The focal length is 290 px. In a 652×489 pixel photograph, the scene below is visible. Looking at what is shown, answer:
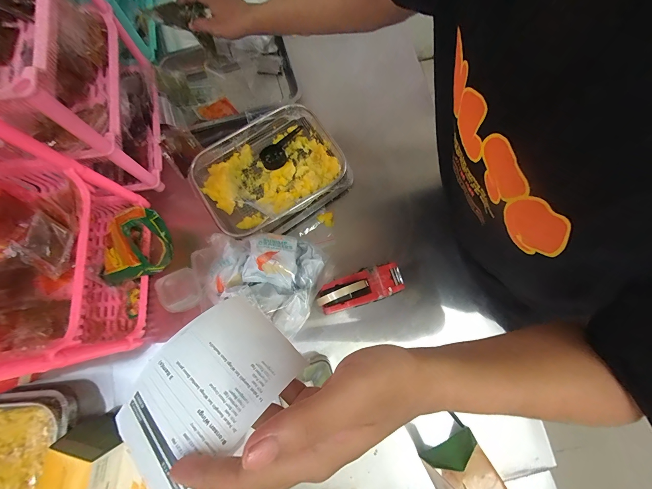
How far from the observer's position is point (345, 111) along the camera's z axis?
30.45 inches

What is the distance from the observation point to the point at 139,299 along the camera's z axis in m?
0.579

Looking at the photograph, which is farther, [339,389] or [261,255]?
[261,255]

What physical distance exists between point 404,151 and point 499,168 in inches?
22.85

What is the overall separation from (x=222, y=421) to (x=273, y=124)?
0.608 metres

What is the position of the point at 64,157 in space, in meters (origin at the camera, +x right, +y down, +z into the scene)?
(-0.400, -0.134, 0.442)

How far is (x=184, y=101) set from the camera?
0.744 meters

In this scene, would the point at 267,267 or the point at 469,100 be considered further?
the point at 267,267

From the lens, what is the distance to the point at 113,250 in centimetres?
55.1

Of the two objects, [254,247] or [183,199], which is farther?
[183,199]

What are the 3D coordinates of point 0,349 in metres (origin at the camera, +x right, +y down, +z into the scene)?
(-0.458, 0.148, 0.406)

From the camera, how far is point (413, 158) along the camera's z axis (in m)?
0.799

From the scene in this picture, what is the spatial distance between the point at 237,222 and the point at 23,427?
1.705 ft

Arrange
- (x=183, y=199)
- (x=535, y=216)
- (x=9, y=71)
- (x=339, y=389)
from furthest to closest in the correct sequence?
1. (x=183, y=199)
2. (x=9, y=71)
3. (x=535, y=216)
4. (x=339, y=389)

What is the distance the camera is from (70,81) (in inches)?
20.59

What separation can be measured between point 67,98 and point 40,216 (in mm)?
254

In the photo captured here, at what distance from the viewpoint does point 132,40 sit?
0.623 metres

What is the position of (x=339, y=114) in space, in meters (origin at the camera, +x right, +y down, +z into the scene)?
(0.034, -0.347, 0.769)

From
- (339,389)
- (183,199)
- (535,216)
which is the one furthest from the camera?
(183,199)

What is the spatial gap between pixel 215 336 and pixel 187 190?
2.056ft

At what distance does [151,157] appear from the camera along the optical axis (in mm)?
644

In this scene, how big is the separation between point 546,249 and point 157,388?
0.303 m

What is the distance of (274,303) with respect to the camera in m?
0.497
